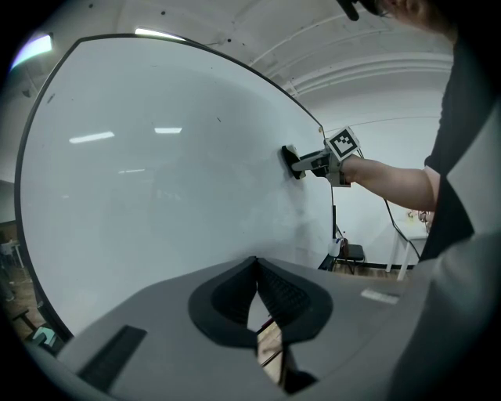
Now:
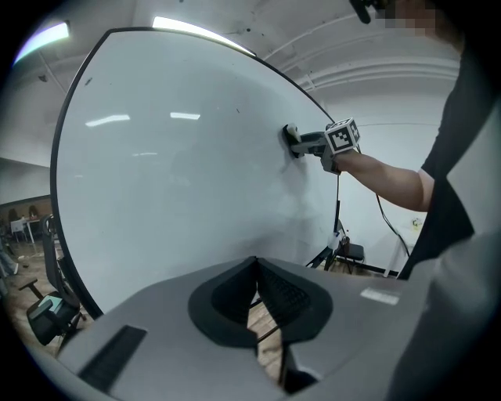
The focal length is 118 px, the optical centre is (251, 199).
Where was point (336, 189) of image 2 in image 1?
[330, 194]
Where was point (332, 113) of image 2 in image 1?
[319, 117]
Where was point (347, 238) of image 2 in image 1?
[344, 239]
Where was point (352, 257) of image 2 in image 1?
[352, 258]
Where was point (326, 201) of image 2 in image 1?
[323, 208]
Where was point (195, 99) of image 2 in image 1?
[178, 110]
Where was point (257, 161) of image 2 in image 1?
[252, 177]
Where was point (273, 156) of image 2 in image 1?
[269, 169]
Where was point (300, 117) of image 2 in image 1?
[292, 125]
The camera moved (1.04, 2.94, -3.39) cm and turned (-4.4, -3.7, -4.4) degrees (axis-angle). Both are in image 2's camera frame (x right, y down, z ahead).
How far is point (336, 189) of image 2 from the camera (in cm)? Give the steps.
Same point in image 1: (330, 194)
Lens distortion: too large to triangulate
Depth by eye ≈ 72.2 cm
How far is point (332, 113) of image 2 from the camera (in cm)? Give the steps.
Same point in image 1: (319, 117)
Lens distortion: too large to triangulate
Depth by eye ≈ 152.6 cm
